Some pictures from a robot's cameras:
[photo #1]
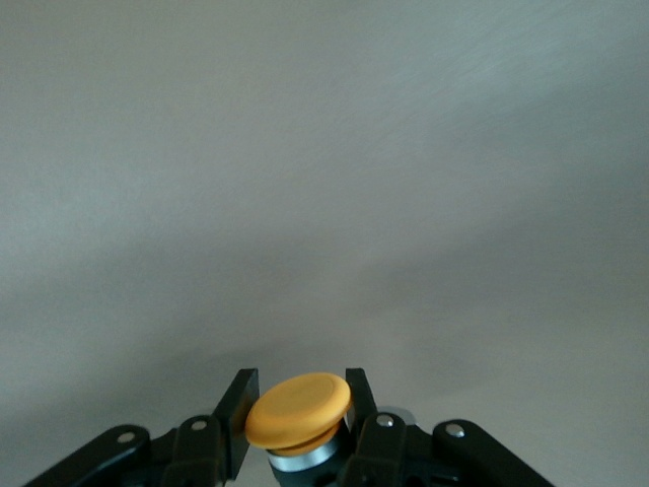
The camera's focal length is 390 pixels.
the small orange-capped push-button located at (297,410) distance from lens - 0.133 metres
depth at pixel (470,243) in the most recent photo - 0.248 metres
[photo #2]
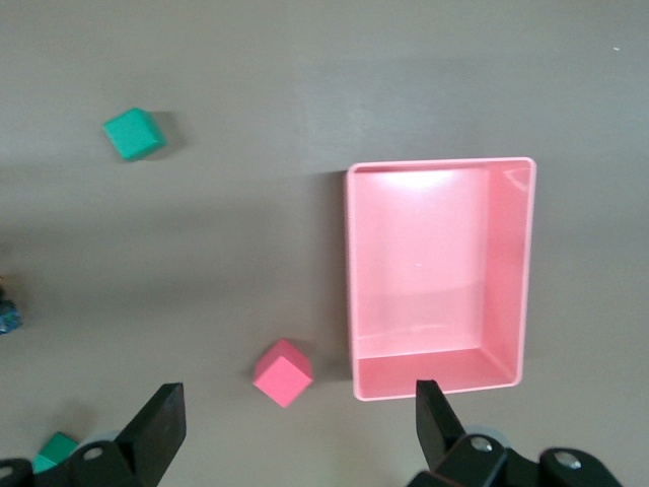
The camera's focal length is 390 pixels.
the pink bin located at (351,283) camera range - 0.529 metres
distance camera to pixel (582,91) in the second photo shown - 0.580 metres
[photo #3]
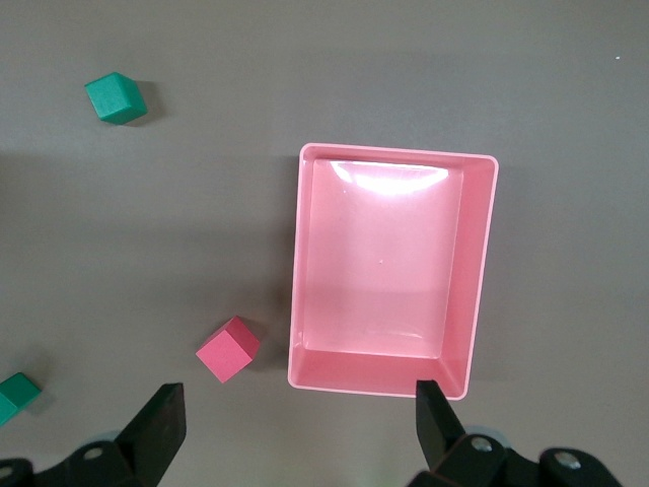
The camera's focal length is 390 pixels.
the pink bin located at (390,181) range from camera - 0.571 metres
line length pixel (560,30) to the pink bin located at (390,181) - 0.306 metres
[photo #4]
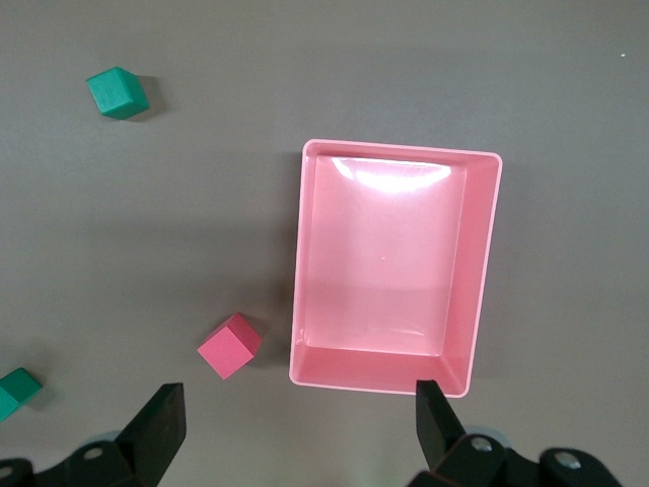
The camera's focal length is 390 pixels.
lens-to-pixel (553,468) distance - 0.093 metres
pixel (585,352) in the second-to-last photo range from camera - 0.607 metres
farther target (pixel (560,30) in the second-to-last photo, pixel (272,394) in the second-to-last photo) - pixel (272,394) in the second-to-last photo
